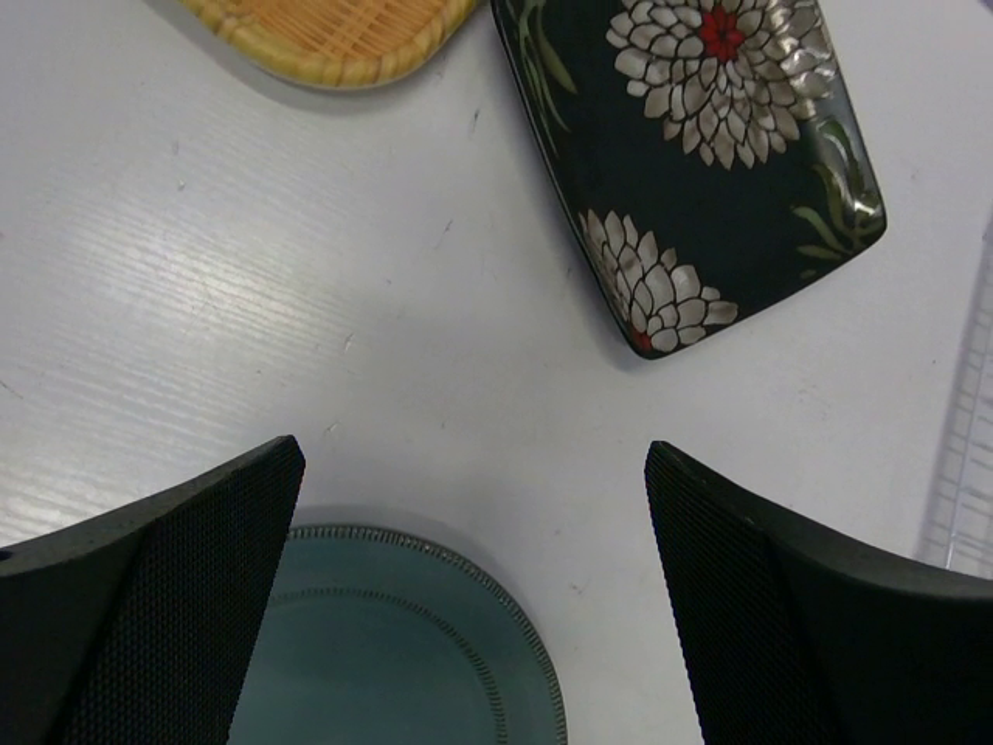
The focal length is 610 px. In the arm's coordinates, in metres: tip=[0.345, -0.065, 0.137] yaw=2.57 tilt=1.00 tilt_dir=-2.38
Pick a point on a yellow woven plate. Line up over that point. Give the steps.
Yellow woven plate: at (315, 42)
Where the gripper would land: (382, 435)
Offset right in the picture ≈ -0.036 m
Offset up in the picture ≈ 0.158 m
Picture right, in the arm's axes = (cos(yaw), sin(yaw)) = (cos(2.57), sin(2.57)) = (-0.841, 0.541)
Picture up, in the arm's axes = (-sin(yaw), cos(yaw)) = (-0.541, -0.841)
Move = offset right · picture right + offset up · picture up = -0.036 · (-0.841, 0.541) + 0.158 · (-0.541, -0.841) = (-0.055, -0.152) m
New position = tip + move = (0.345, -0.065) + (-0.055, -0.152) = (0.290, -0.217) m
Length of the move = √((-0.055)² + (-0.152)²) = 0.162 m
Already lined up (within 0.02 m)? 0.162 ≥ 0.02, so no
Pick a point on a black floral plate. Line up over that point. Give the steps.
Black floral plate: at (694, 124)
Where the gripper would land: (382, 435)
Offset right in the picture ≈ 0.156 m
Offset up in the picture ≈ 0.164 m
Picture right, in the arm's axes = (cos(yaw), sin(yaw)) = (cos(2.57), sin(2.57)) = (-0.841, 0.541)
Picture up, in the arm's axes = (-sin(yaw), cos(yaw)) = (-0.541, -0.841)
Move = offset right · picture right + offset up · picture up = 0.156 · (-0.841, 0.541) + 0.164 · (-0.541, -0.841) = (-0.220, -0.054) m
New position = tip + move = (0.345, -0.065) + (-0.220, -0.054) = (0.125, -0.119) m
Length of the move = √((-0.220)² + (-0.054)²) = 0.227 m
Already lined up (within 0.02 m)? 0.227 ≥ 0.02, so no
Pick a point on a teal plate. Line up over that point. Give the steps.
Teal plate: at (391, 643)
Where the gripper would land: (382, 435)
Offset right in the picture ≈ 0.005 m
Offset up in the picture ≈ -0.089 m
Picture right, in the arm's axes = (cos(yaw), sin(yaw)) = (cos(2.57), sin(2.57)) = (-0.841, 0.541)
Picture up, in the arm's axes = (-sin(yaw), cos(yaw)) = (-0.541, -0.841)
Move = offset right · picture right + offset up · picture up = 0.005 · (-0.841, 0.541) + (-0.089) · (-0.541, -0.841) = (0.044, 0.078) m
New position = tip + move = (0.345, -0.065) + (0.044, 0.078) = (0.389, 0.013) m
Length of the move = √(0.044² + 0.078²) = 0.090 m
Already lined up (within 0.02 m)? 0.090 ≥ 0.02, so no
